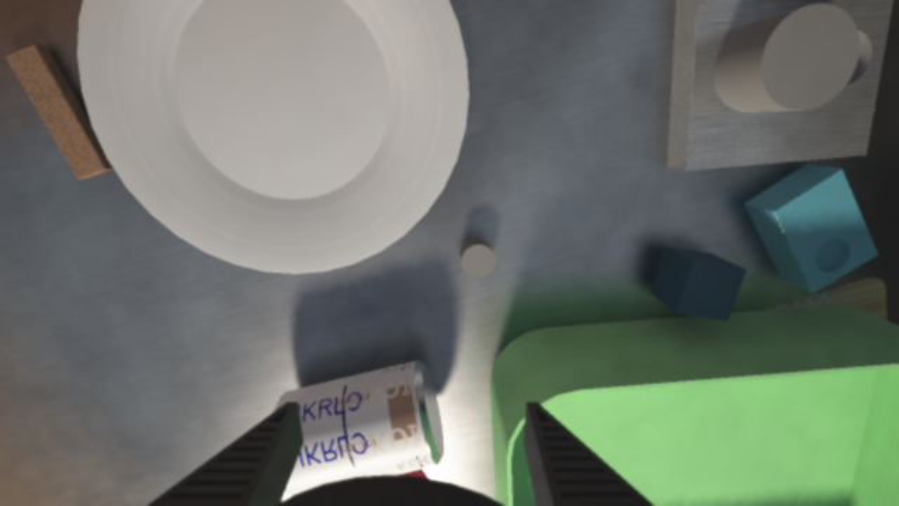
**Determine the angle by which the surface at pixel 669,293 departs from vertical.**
approximately 0 deg

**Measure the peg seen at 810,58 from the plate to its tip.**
approximately 43 millimetres

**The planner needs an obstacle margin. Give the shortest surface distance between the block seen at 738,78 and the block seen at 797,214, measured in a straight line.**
approximately 7 millimetres

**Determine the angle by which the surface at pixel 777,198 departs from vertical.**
approximately 1 deg

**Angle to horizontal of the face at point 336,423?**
approximately 43 deg

